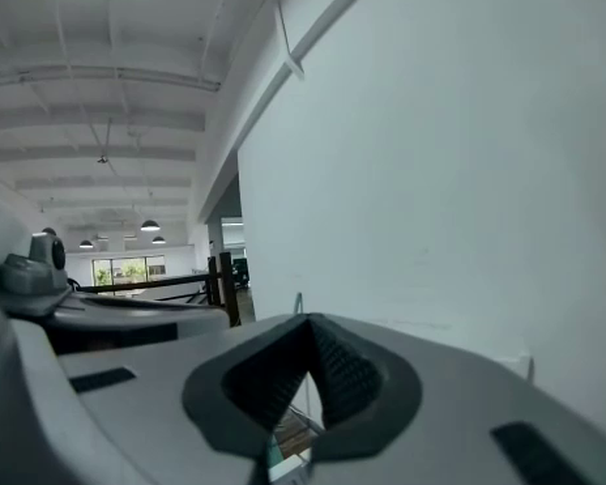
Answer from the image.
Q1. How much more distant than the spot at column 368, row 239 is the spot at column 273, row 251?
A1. about 547 mm

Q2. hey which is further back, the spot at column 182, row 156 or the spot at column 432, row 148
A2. the spot at column 182, row 156

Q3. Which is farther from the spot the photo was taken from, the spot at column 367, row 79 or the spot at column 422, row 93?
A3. the spot at column 367, row 79

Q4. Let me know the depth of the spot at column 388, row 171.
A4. about 498 mm

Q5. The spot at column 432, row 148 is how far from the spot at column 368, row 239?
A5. about 315 mm

